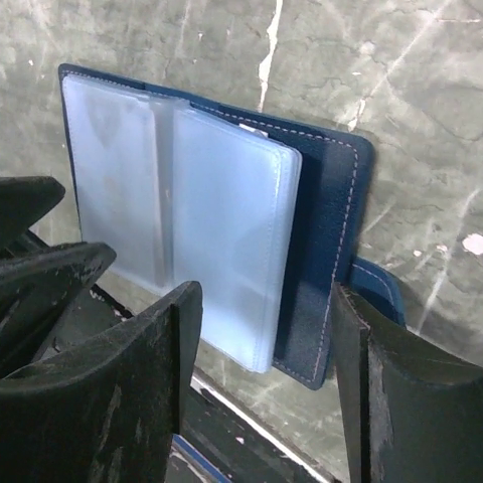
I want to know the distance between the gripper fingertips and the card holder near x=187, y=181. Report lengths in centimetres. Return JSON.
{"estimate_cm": 6}
